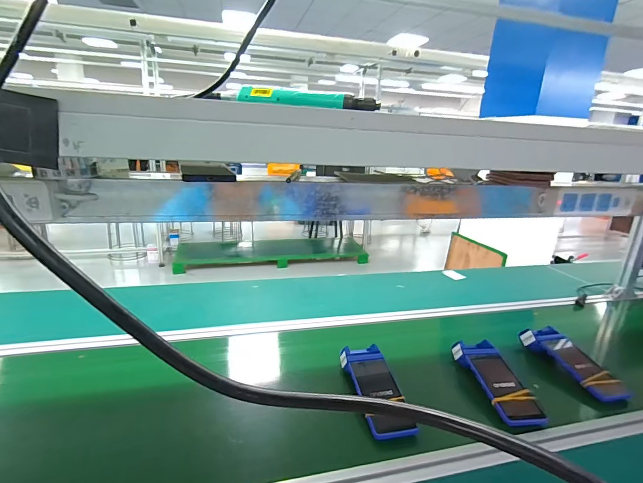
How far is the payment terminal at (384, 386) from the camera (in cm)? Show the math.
Edge pixels: (357, 349), (398, 438)
True size across the line of sight ≈ 18.9 cm
Size in the image = √((398 - 357)² + (438 - 349)²) = 98 px
Focal length ≈ 350 px
Depth = focal length · true size / size in the image = 350 · 18.9 / 98 = 67.5 cm
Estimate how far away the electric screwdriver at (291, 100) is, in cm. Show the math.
Edge pixels: (211, 93), (380, 106)
True size across the line of sight ≈ 23.9 cm
Size in the image = √((380 - 211)² + (106 - 93)²) = 169 px
Depth = focal length · true size / size in the image = 350 · 23.9 / 169 = 49.5 cm
